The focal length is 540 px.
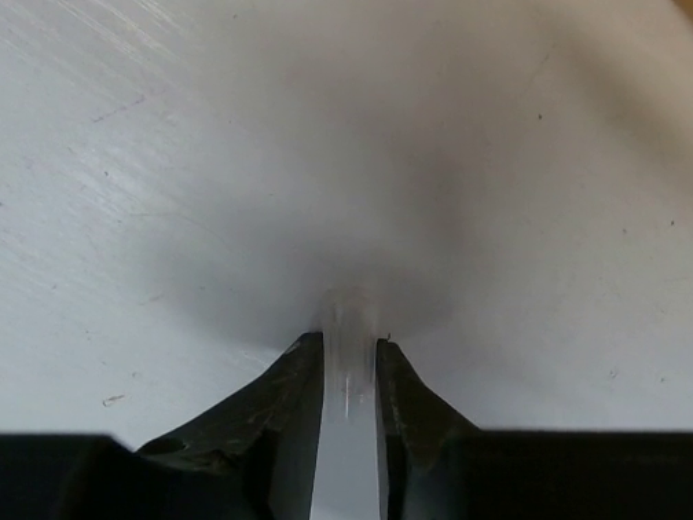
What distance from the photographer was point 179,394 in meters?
0.155

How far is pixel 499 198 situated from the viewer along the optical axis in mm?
138

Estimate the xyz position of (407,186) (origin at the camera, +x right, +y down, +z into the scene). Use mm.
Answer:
(15, -18, 134)

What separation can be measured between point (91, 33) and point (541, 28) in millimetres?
96

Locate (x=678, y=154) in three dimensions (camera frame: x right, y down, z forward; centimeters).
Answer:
(8.6, -2.7, 13.7)

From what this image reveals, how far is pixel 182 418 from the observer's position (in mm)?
159

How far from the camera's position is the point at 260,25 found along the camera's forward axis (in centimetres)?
11.6

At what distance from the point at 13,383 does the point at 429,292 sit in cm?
11.7

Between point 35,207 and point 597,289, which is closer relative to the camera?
point 35,207

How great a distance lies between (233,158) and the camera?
0.128 metres

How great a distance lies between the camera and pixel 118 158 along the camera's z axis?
125 millimetres

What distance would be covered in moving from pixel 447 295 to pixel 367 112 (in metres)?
0.054

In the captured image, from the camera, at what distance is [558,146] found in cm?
13.3

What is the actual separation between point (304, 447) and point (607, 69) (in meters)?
0.113

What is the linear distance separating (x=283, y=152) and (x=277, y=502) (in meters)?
0.077

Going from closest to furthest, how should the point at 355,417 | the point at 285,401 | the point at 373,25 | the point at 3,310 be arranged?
the point at 285,401, the point at 373,25, the point at 3,310, the point at 355,417

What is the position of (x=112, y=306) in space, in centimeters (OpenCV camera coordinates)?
(-6.0, 1.2, 14.1)

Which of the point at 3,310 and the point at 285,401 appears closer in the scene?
the point at 285,401

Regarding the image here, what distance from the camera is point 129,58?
11.7cm

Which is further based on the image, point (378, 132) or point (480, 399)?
point (480, 399)

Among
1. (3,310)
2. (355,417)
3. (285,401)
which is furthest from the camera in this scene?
(355,417)

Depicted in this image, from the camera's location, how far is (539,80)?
12.6cm

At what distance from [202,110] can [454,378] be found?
0.336ft
